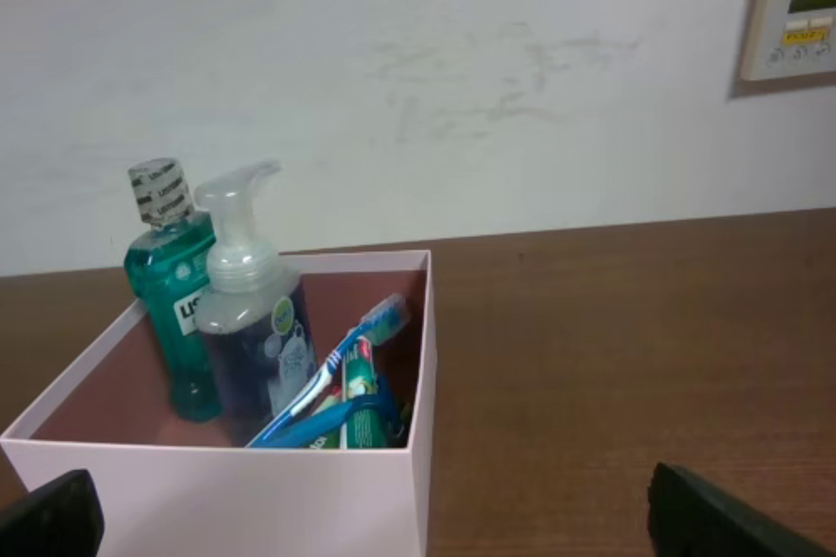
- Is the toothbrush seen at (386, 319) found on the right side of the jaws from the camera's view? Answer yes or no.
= Yes
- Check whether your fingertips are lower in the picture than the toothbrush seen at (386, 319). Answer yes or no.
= Yes
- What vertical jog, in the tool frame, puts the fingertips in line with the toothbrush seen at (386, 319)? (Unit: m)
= down: 0.102
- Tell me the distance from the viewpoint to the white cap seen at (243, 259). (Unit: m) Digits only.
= 0.316
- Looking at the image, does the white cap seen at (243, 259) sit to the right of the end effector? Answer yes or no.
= No
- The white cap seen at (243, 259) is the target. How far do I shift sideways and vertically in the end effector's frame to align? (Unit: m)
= left: 0.069; down: 0.038
